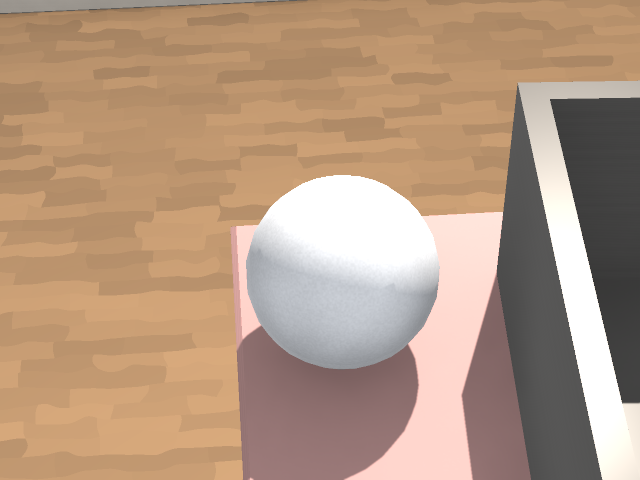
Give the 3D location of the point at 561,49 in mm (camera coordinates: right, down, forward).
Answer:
(324, -255, 1928)

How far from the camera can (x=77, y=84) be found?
6.137 feet

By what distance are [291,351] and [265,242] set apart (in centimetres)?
3.3

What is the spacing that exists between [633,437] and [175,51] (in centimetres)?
157.4

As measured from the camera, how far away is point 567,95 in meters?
0.408

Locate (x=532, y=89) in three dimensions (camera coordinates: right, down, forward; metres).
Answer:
(0.061, -0.043, 0.410)

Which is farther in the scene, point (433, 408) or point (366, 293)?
point (433, 408)

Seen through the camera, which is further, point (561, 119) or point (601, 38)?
point (601, 38)

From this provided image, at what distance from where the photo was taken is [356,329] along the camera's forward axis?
398 mm

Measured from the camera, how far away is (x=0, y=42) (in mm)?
1942

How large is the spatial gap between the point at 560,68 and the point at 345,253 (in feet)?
5.086

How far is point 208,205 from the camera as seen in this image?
1692 mm

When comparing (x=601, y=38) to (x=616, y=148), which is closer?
(x=616, y=148)

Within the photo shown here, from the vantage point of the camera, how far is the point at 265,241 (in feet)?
1.334

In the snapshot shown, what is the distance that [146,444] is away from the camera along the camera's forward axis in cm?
142.4

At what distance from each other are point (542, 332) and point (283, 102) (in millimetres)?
1480

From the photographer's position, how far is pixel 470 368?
0.432 m

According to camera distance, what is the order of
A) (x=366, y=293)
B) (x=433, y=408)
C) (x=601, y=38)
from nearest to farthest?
1. (x=366, y=293)
2. (x=433, y=408)
3. (x=601, y=38)

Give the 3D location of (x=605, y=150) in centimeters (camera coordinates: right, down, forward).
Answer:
(8.3, -2.6, 42.0)

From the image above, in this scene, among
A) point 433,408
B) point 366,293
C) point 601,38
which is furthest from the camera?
point 601,38

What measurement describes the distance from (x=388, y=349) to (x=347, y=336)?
1.6 cm

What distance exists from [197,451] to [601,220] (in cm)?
102.4

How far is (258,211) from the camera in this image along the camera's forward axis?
66.30 inches
